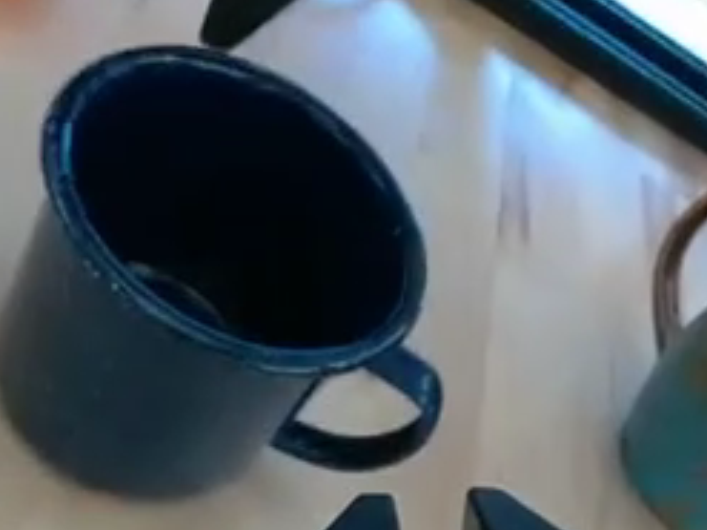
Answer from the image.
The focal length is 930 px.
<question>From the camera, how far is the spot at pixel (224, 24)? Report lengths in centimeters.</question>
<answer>23 centimeters</answer>
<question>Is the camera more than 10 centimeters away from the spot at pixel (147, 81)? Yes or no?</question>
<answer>yes</answer>
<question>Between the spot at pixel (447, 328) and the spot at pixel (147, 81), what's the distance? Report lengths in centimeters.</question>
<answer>18 centimeters</answer>
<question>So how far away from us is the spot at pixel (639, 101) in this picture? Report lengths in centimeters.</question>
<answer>61 centimeters</answer>
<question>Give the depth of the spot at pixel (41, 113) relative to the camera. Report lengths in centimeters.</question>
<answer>34 centimeters</answer>
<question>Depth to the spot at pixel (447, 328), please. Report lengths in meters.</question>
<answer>0.38 meters</answer>
